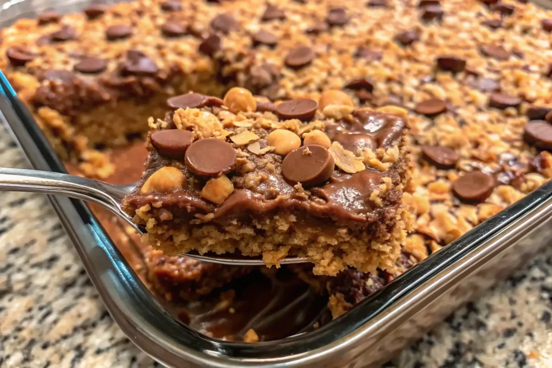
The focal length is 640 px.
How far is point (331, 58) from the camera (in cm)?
22.6
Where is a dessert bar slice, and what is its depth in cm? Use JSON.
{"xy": [275, 180], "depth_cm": 14.3}
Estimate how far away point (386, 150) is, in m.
0.153
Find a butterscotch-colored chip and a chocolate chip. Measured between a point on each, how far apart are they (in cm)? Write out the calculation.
Butterscotch-colored chip: at (164, 180), depth ≈ 14.1 cm
Chocolate chip: at (192, 101), depth ≈ 16.8 cm
Difference across the image ≈ 2.1 cm
Depth difference = 16.8 - 14.1 = 2.7 cm
Total distance = sqrt(difference across the image^2 + depth difference^2) = sqrt(2.1^2 + 2.7^2) = 3.4 cm
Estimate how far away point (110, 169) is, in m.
0.229
